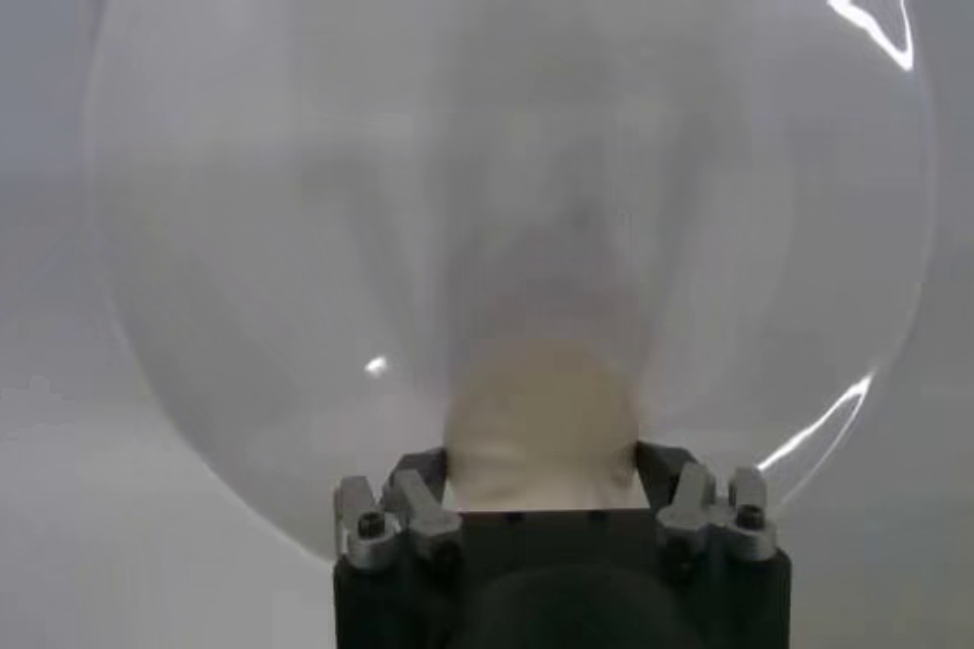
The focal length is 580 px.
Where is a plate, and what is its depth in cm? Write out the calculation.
Position in the image: (281, 267)
Opposite edges: (108, 278), (923, 278)
Span in the image = 923 - 108 = 815 px
Physical span ~ 32.7 cm
Distance from the camera = focal length * physical span / span in the image = 580 * 32.7 / 815 = 23.3 cm
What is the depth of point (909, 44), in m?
0.237
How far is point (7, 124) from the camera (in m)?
0.211
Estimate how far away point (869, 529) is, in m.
0.278
